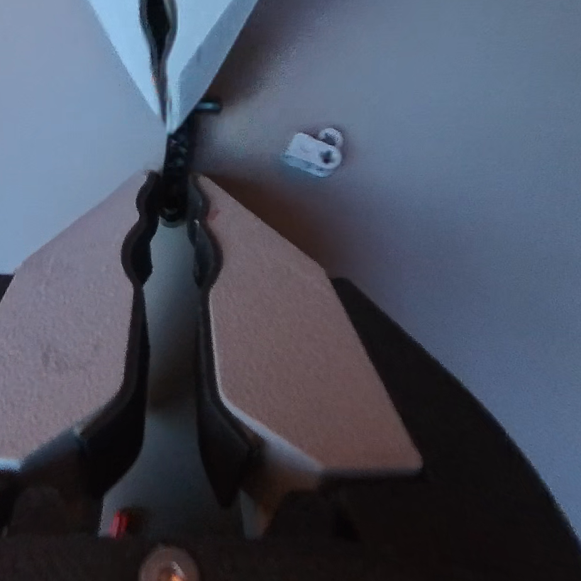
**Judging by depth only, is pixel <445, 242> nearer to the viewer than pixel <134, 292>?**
nope

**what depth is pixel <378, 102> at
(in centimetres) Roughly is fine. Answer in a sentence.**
I'd say 17 centimeters.

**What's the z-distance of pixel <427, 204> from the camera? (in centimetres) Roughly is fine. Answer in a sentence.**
Pixel <427, 204> sits about 17 centimeters away.

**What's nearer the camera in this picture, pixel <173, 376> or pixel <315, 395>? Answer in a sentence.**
Pixel <315, 395> is closest.

